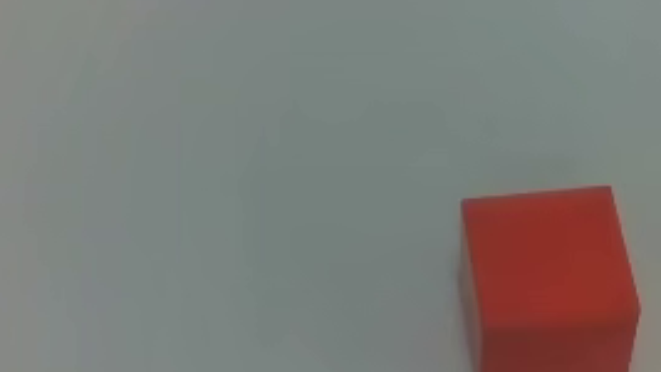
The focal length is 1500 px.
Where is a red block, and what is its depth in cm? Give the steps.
Position in the image: (548, 288)
Edges: (465, 303), (635, 285)
Span in pixels = sqrt((635 - 465)**2 + (303 - 285)**2) = 171 px
Physical span ~ 4.0 cm
Depth = focal length * physical span / span in pixels = 1500 * 4.0 / 171 = 35.1 cm
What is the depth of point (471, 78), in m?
0.455
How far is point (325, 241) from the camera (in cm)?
41.2
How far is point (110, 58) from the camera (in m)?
0.459
